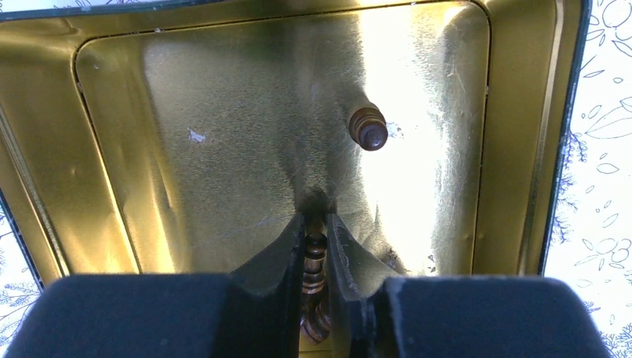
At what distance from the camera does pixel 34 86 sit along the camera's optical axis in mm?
112

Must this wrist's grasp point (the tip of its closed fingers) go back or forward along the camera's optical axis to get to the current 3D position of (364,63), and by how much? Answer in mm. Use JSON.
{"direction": "back", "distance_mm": 20}

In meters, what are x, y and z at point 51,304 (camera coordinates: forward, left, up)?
(0.032, 0.027, -0.012)

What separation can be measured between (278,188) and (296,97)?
0.042m

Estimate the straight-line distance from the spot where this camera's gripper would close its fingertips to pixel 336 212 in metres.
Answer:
0.010

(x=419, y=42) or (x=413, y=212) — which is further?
(x=413, y=212)

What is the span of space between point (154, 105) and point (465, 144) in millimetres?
135

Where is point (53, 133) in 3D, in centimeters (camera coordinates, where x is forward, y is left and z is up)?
(11.9, 10.0, 1.9)

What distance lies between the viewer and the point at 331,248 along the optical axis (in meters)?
0.107

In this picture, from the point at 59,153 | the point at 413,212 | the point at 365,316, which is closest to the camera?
the point at 365,316

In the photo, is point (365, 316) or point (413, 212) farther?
point (413, 212)

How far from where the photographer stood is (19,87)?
0.106 m

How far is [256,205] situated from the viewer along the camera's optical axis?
15.2 cm

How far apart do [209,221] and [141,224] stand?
33 millimetres

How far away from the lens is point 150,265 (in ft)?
0.538

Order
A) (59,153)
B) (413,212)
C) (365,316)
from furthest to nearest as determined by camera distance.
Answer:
(413,212) → (59,153) → (365,316)

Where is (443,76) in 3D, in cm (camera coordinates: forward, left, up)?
(13.1, -5.1, 4.3)

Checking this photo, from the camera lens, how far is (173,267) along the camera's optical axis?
16.4 centimetres

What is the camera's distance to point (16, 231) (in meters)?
0.100

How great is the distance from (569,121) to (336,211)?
0.094 m

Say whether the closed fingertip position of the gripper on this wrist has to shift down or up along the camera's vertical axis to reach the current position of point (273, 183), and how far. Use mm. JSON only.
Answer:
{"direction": "up", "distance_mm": 18}

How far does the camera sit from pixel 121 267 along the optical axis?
15.3cm

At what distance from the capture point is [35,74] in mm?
112

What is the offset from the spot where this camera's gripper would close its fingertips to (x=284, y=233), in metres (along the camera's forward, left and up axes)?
(-0.034, 0.012, 0.000)

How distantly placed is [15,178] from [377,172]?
130 millimetres

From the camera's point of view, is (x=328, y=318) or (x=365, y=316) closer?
(x=365, y=316)
